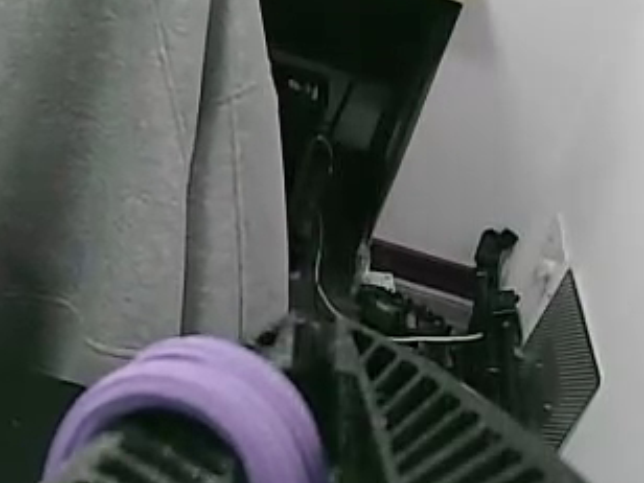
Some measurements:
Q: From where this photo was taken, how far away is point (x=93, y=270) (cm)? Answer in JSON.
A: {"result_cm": 67.8}
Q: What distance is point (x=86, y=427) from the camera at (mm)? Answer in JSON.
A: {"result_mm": 115}
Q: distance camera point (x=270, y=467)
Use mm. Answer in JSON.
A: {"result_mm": 108}
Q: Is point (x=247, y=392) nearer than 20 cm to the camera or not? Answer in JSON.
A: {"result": true}
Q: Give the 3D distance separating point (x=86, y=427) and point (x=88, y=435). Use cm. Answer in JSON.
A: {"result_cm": 0.1}
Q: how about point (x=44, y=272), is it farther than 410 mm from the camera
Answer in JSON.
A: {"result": true}
